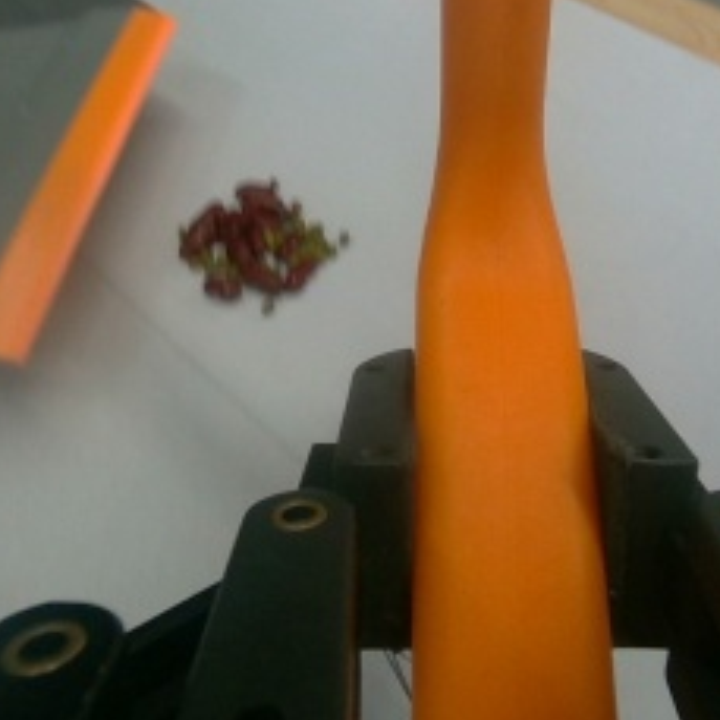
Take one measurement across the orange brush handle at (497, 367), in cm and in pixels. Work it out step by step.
Actual size ≈ 2.2 cm
Endpoints: (419, 367), (580, 367)
Apparent size = 580 − 419 = 161 px
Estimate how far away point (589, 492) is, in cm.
8.4
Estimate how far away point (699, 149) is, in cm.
30.5
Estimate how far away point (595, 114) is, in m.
0.317
